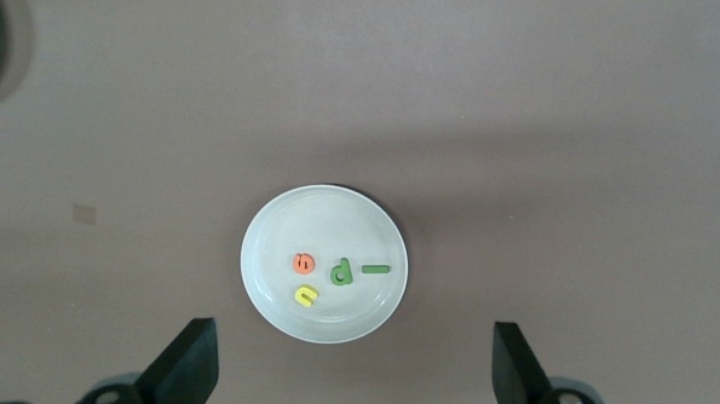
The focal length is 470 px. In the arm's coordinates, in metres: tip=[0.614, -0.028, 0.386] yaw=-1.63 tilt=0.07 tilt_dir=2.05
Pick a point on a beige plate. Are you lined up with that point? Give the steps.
Beige plate: at (322, 219)
Spot straight below the gripper: (398, 160)
Offset right in the image ≈ -0.093 m
Offset up in the image ≈ -0.072 m
Image right, in the arm's axes = (cos(yaw), sin(yaw)) = (cos(-1.63), sin(-1.63)) = (-0.059, -0.998)
Image up, in the arm's axes = (-sin(yaw), cos(yaw)) = (0.998, -0.059)
Move = offset right × image right + offset up × image up = -0.093 × (-0.059, -0.998) + (-0.072) × (0.998, -0.059) = (-0.066, 0.097) m
New position = tip + move = (0.614, -0.028) + (-0.066, 0.097) = (0.548, 0.069) m
Length of the move = √((-0.066)² + 0.097²) = 0.117 m
Lined up (within 0.02 m)? 0.117 ≥ 0.02, so no
